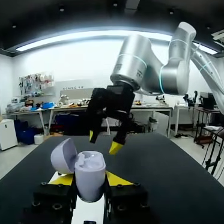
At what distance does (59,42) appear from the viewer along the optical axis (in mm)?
2926

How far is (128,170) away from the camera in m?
0.373

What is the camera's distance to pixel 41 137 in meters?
2.339

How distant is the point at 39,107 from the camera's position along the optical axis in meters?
2.751

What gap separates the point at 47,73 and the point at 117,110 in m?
3.310

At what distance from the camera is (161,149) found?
523mm

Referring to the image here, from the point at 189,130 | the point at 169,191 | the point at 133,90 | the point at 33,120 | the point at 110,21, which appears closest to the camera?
the point at 169,191

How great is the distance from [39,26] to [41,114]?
2196 millimetres

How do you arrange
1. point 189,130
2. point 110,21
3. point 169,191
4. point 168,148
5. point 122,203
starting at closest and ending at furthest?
point 122,203
point 169,191
point 168,148
point 110,21
point 189,130

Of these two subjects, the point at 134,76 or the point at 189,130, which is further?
the point at 189,130

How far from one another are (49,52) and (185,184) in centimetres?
378.8

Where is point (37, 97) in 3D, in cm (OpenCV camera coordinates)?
(-201.4, -44.1, 303.8)

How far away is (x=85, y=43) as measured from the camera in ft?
9.781

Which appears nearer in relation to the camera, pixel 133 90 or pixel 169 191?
pixel 169 191

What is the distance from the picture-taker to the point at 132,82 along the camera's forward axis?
343 mm

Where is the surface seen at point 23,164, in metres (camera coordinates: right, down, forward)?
(-0.328, 0.196, 0.362)

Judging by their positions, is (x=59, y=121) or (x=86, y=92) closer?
(x=59, y=121)

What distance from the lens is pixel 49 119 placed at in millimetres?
2933

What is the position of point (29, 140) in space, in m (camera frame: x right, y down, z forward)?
(-1.778, 0.605, 2.288)

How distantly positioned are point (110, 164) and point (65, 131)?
90.17 inches

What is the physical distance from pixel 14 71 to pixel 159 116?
14.470ft

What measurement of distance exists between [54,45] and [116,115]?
356.3 centimetres

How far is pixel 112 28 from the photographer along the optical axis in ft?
8.182
